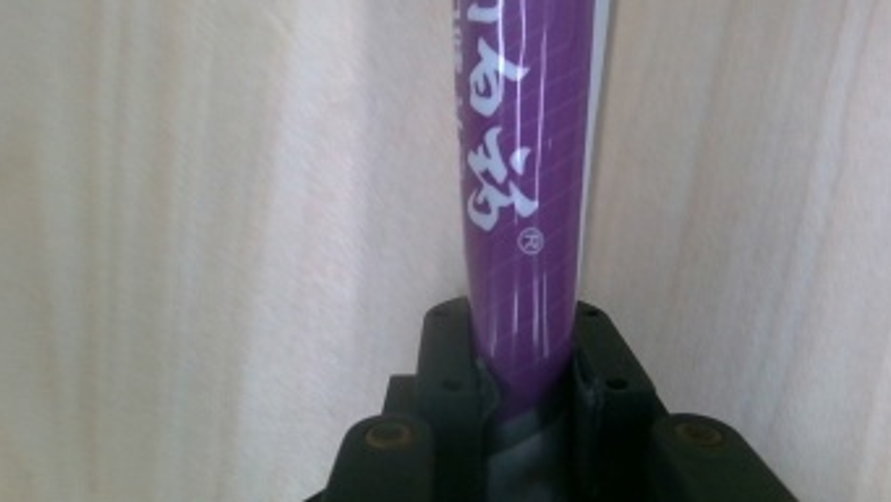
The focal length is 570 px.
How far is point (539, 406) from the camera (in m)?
0.083
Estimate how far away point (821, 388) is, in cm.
11.7
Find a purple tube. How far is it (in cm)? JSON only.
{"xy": [523, 32], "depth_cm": 6.9}
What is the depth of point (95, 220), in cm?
11.5
